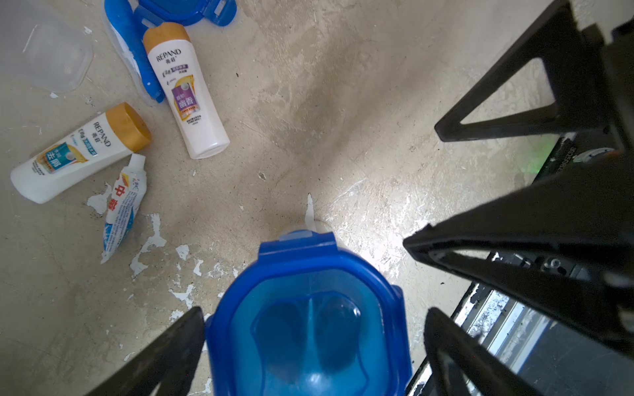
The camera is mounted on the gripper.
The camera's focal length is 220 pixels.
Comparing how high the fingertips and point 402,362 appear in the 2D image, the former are higher.
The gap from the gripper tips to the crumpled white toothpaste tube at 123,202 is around 228 millimetres.
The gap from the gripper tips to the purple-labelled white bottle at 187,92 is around 214 millimetres.
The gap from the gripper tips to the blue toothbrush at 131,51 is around 285 millimetres.
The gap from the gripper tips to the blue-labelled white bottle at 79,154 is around 260 millimetres.
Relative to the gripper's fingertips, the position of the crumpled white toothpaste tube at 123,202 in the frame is higher.
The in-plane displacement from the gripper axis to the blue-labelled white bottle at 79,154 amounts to 219 millimetres left and 27 millimetres up.
